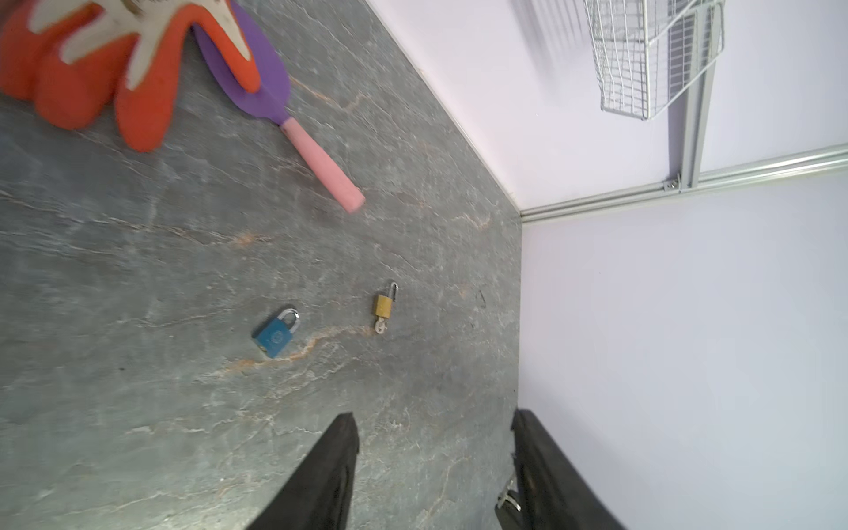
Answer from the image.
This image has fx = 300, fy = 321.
<question>Going by the photo, to move the small brass padlock at (x=384, y=300) to where the orange-and-white glove is, would you go right or left?</question>
<answer>Left</answer>
<question>with the blue padlock at (x=272, y=339) as reference, is the orange-and-white glove up or down in the image</question>
<answer>Up</answer>
<question>quick one: does the orange-and-white glove move right or left to get to the purple trowel?</question>
<answer>Right</answer>
<question>Horizontally, does moving the gripper right lead toward the blue padlock at (x=272, y=339)?</question>
<answer>No</answer>
<question>Would a robot that picked up the orange-and-white glove and carried it to the blue padlock at (x=272, y=339) need to move it farther from the camera or closer to the camera?</question>
<answer>Farther</answer>
<question>Thinking about the small brass padlock at (x=384, y=300), would the orange-and-white glove need to go farther away from the camera or closer to the camera to end up in the same spot?</question>
<answer>Farther</answer>
<question>Should the purple trowel go down or up in the frame in order to reach the blue padlock at (x=272, y=339)?</question>
<answer>Down</answer>
<question>Within the camera frame, is the orange-and-white glove situated up or down from the small brass padlock at (x=384, y=300)?</question>
<answer>Up</answer>
